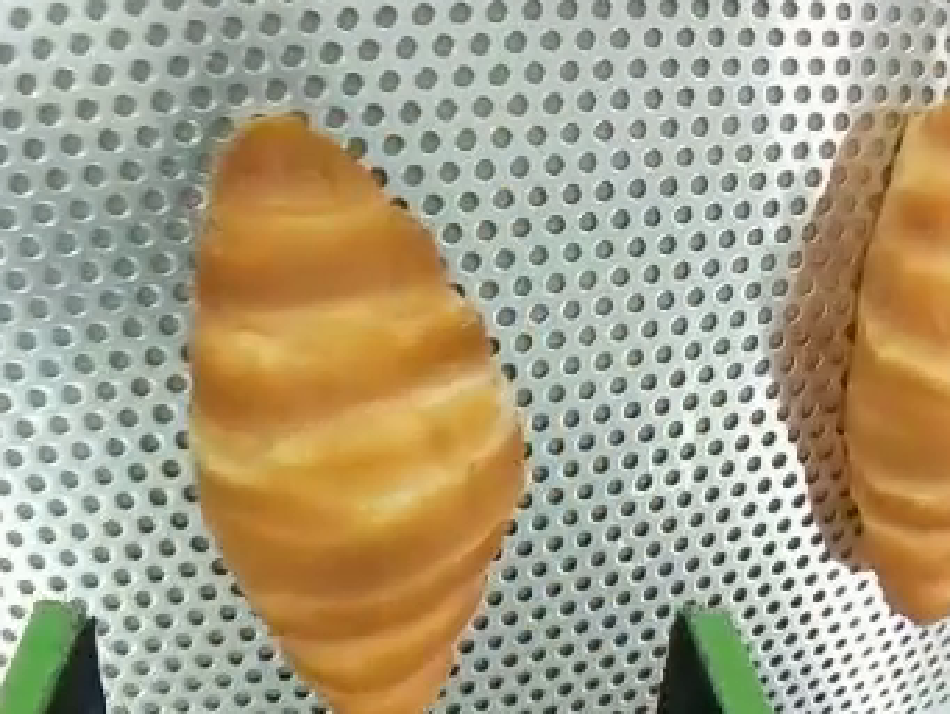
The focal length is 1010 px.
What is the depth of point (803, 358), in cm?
25.0
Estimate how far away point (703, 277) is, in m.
0.237
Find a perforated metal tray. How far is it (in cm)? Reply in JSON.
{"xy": [631, 32], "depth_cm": 21.6}
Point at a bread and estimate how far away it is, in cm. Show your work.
Position in the image: (357, 433)
Edges: (193, 426), (516, 426)
Apparent size = 516 − 193 = 323 px
Real size ≈ 6.5 cm
Distance = focal length × real size ÷ apparent size = 1010 × 6.5 ÷ 323 = 20.3 cm
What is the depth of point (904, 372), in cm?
22.1
